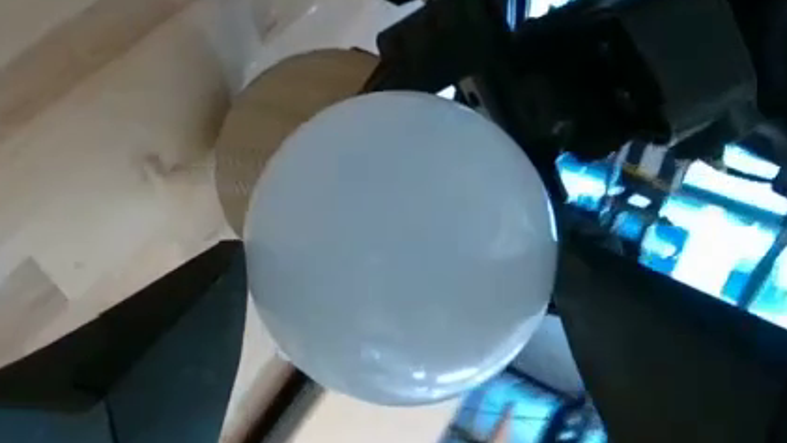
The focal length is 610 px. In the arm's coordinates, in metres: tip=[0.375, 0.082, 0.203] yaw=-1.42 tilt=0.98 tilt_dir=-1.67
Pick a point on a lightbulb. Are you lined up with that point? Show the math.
Lightbulb: at (399, 247)
Going straight down, the gripper lands at: (407, 265)
Gap right in the image ≈ -0.006 m
Gap up in the image ≈ 0.009 m
Image right, in the arm's axes = (cos(yaw), sin(yaw)) = (cos(-1.42), sin(-1.42)) = (0.150, -0.989)
Image up, in the arm's axes = (-sin(yaw), cos(yaw)) = (0.989, 0.150)
Move = gap right × image right + gap up × image up = -0.006 × (0.150, -0.989) + 0.009 × (0.989, 0.150) = (0.008, 0.007) m
Target = tip + move = (0.375, 0.082) + (0.008, 0.007) = (0.383, 0.089) m
Distance to move = √(0.008² + 0.007²) = 0.011 m
Lined up (within 0.02 m)? 0.011 < 0.02, so yes
